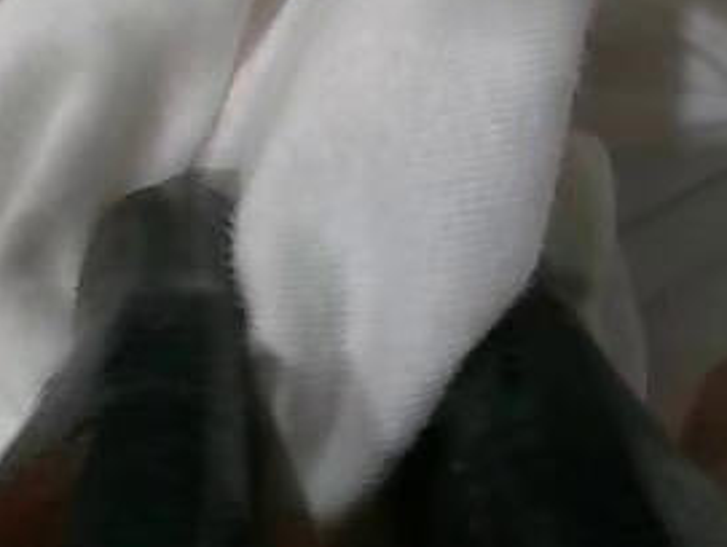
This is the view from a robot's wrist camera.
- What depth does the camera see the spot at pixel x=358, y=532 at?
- 0.072 metres
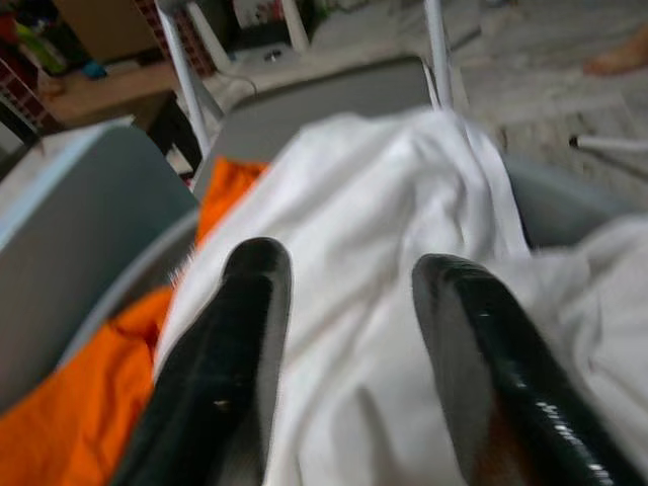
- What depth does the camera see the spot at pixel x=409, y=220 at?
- 0.200 metres
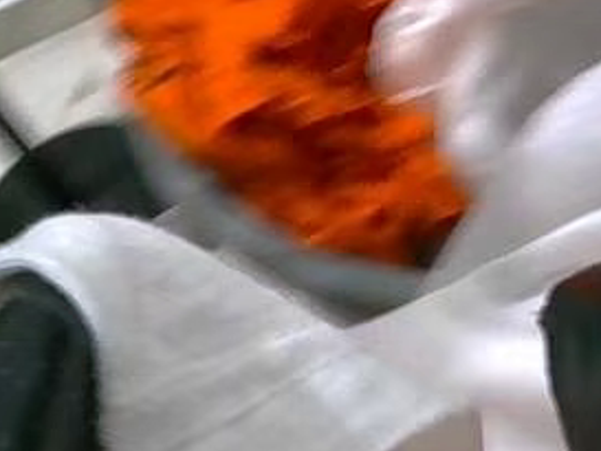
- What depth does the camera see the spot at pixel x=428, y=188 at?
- 0.363 metres
